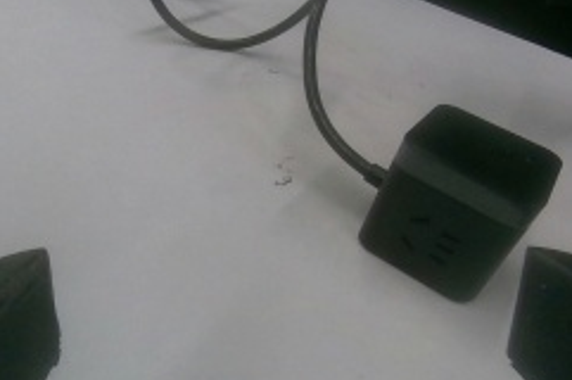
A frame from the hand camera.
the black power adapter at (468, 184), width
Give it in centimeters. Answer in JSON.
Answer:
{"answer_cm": 5.6}
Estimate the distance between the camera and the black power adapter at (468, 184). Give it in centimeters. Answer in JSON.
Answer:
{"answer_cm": 20.0}
